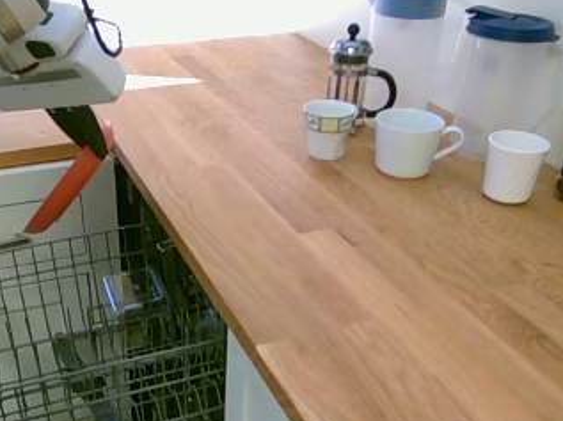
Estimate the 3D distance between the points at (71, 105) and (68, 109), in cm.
1.1
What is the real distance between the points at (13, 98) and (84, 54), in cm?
15.1
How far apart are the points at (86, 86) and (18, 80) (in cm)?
10.0
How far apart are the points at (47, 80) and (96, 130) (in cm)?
10.3
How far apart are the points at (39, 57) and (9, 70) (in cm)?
4.6
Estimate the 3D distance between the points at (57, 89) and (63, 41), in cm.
8.5
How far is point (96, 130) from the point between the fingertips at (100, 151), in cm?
3.6
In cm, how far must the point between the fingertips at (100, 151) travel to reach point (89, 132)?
4.6
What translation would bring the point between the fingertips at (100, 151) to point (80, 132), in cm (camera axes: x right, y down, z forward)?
-1.9, -1.7, -4.0
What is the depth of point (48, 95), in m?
0.810
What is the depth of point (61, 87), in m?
0.790
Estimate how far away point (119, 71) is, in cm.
77.5
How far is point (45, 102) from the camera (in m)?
0.825
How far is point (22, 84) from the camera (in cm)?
81.4
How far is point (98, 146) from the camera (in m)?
0.885
